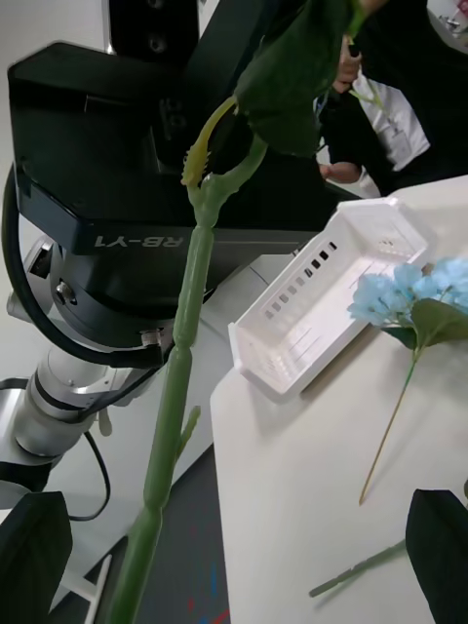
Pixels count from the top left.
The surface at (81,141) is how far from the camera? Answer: Depth: 0.121 m.
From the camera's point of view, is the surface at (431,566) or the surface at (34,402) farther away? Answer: The surface at (34,402) is the farther one.
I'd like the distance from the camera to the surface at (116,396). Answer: Looks like 0.312 m.
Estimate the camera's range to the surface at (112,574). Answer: Its depth is about 2.505 m.
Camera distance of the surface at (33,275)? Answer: The camera is 0.250 m from the surface at (33,275).
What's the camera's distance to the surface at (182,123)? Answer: It's about 0.129 m away.
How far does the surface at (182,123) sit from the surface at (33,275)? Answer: It's about 0.170 m.
